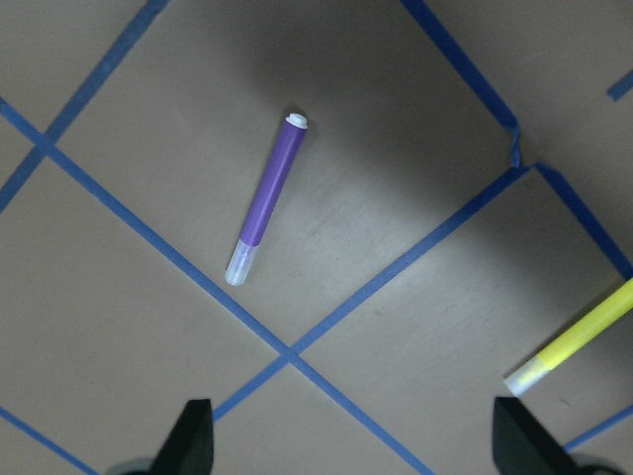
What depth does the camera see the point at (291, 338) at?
Approx. 0.372 meters.
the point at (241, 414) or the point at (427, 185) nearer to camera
The point at (427, 185).
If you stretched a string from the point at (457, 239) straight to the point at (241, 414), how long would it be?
Approx. 0.240 meters.
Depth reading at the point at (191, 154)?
Approx. 0.318 meters.
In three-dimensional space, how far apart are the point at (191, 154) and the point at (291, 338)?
Approx. 0.164 meters.
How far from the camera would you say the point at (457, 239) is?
Approx. 0.334 meters.
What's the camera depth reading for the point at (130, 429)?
Approx. 0.416 meters.
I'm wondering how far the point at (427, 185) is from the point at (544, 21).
Approx. 0.121 meters.
